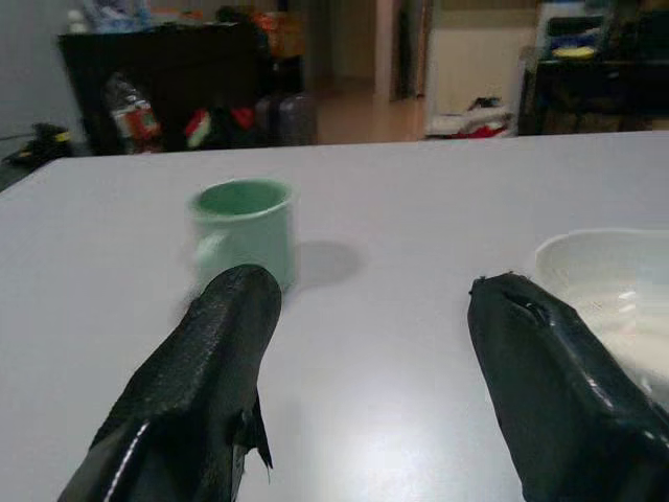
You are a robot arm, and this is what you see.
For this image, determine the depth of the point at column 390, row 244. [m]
Around 0.433 metres

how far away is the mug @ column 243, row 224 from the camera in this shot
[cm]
Around 32.2 centimetres

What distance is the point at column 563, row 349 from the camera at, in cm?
Around 6.7 centimetres

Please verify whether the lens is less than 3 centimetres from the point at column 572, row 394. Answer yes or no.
No

